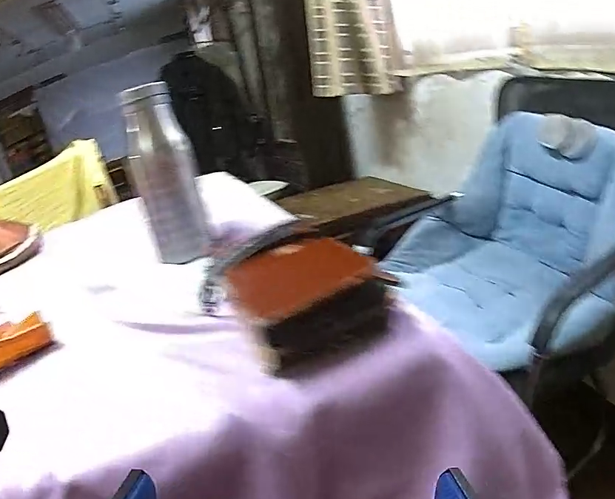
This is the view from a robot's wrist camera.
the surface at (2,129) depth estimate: 455.8 centimetres
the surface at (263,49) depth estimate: 219.2 centimetres
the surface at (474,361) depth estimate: 25.0 centimetres
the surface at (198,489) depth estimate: 20.4 centimetres
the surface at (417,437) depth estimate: 23.3 centimetres
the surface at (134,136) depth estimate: 47.7 centimetres
